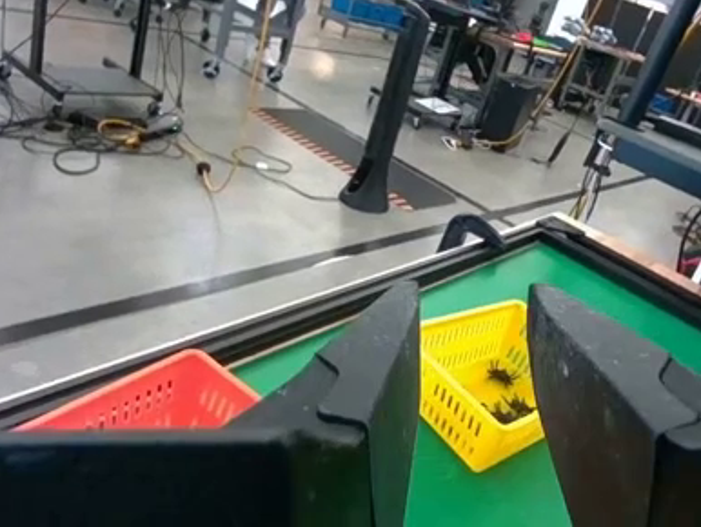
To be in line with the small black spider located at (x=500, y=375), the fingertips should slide 6 cm right.
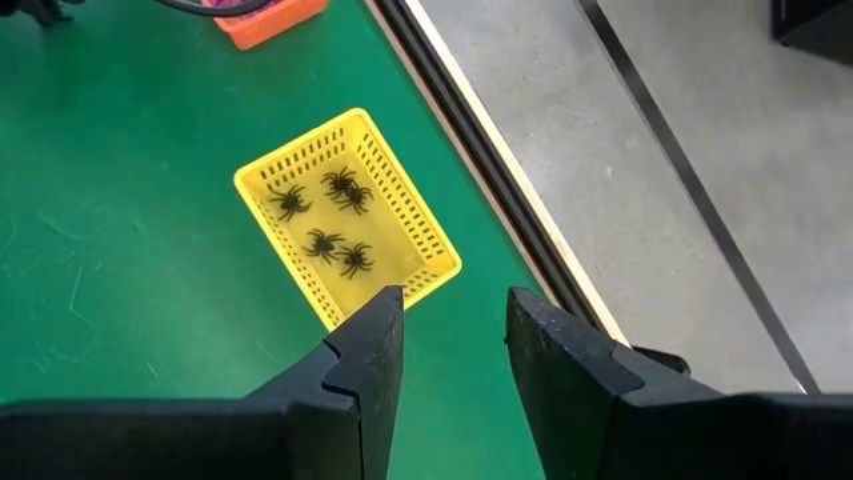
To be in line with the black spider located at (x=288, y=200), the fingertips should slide 13 cm left.
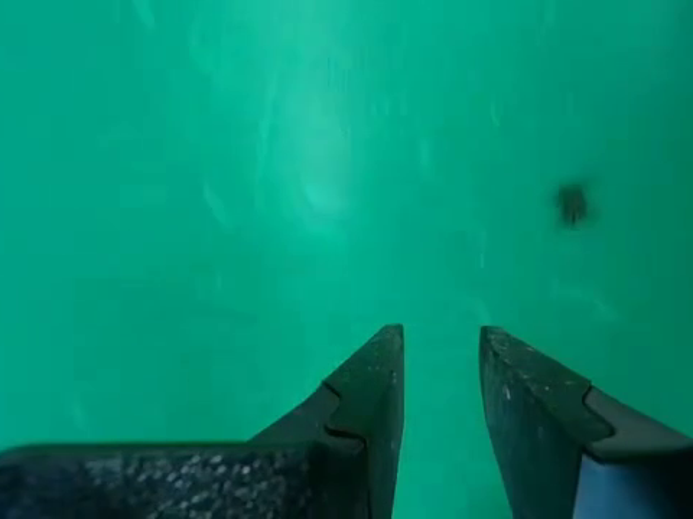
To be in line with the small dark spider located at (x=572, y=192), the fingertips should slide 9 cm right.
